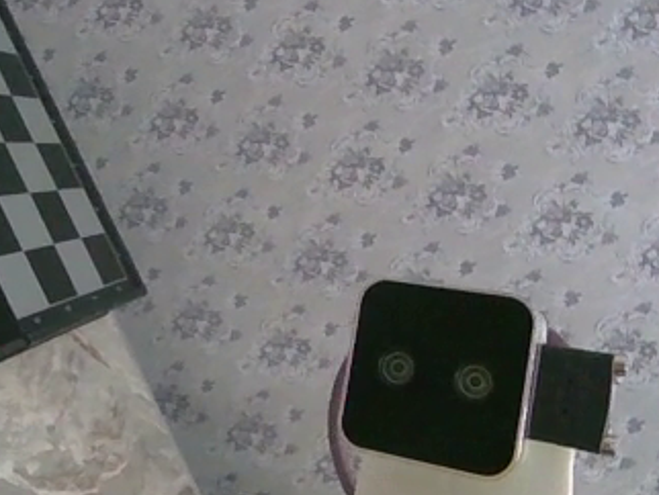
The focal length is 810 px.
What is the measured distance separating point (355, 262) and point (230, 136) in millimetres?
159

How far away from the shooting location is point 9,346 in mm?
474

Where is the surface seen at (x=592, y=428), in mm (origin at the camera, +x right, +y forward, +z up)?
(58, 183, -40)

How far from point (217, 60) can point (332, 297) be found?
0.23m

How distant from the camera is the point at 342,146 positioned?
27.60 inches

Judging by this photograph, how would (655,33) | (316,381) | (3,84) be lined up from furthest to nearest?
(316,381) → (655,33) → (3,84)

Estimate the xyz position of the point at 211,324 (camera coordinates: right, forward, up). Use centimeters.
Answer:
(-10.9, 73.6, -7.1)

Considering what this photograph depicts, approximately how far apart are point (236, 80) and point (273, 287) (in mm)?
187

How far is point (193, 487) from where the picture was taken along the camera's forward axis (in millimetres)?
666

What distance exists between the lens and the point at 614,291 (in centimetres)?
67.4

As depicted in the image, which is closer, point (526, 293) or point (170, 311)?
point (526, 293)

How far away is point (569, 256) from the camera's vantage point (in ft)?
2.22

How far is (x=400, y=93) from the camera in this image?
68.8 cm

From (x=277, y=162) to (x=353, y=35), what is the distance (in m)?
0.13

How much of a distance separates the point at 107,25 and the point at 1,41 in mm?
145

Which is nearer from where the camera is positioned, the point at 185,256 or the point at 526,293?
the point at 526,293

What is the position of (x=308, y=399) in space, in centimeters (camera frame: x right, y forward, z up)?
(-2.0, 72.6, -13.8)

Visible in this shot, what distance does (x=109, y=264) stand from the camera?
60.6 cm

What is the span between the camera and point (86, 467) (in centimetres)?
53.4

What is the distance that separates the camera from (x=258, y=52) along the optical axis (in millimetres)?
707

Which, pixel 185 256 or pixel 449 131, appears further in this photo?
pixel 185 256

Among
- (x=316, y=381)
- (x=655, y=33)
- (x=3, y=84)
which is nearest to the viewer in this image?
(x=3, y=84)
